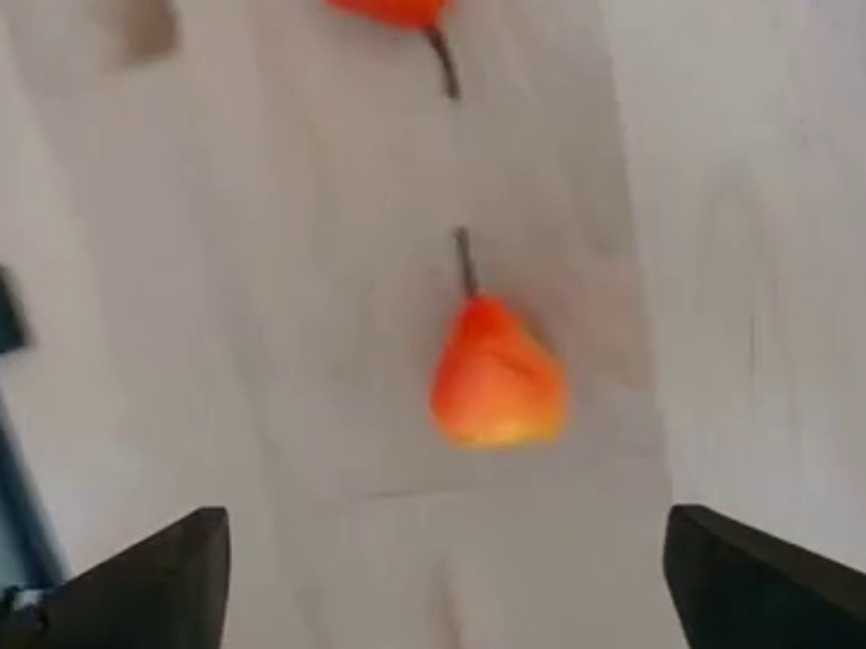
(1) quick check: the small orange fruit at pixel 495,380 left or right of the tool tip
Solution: right
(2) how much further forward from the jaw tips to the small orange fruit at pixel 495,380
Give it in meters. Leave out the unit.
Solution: 0.056
